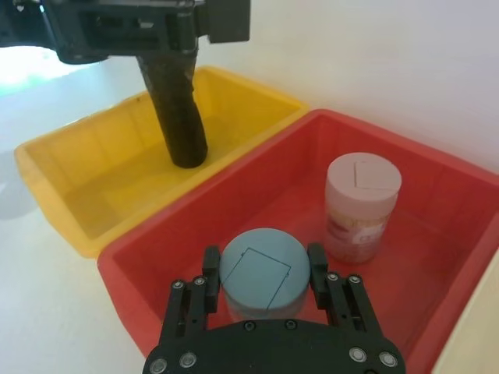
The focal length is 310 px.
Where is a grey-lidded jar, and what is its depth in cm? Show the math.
Pixel: (264, 274)
Endpoints: (220, 273), (309, 273)
Size in the image = 309 − 220 = 89 px
Actual size ≈ 4.7 cm
Distance = focal length × actual size / size in the image = 310 × 4.7 / 89 = 16.4 cm
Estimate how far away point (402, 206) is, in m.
0.282
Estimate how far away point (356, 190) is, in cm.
20.4
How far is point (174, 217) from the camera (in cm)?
22.1
